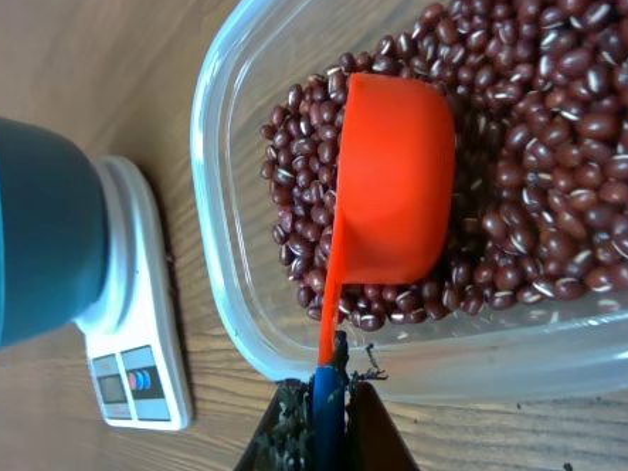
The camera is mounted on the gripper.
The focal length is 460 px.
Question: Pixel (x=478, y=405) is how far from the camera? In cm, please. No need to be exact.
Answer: It's 17 cm away.

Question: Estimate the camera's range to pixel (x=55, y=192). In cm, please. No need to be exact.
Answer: The camera is 30 cm from pixel (x=55, y=192).

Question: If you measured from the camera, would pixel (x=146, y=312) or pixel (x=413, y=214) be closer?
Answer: Pixel (x=413, y=214) is closer.

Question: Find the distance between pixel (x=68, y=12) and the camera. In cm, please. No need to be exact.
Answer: It's 53 cm away.

